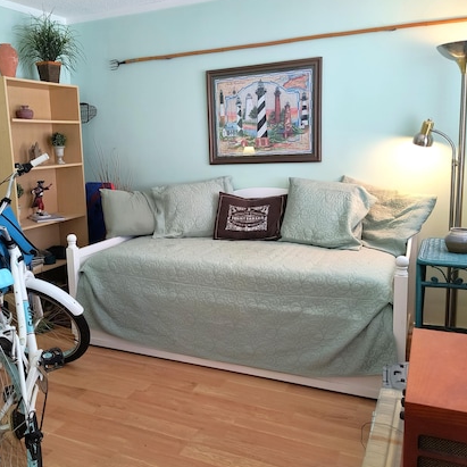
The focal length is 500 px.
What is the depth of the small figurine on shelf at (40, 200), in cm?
374.0
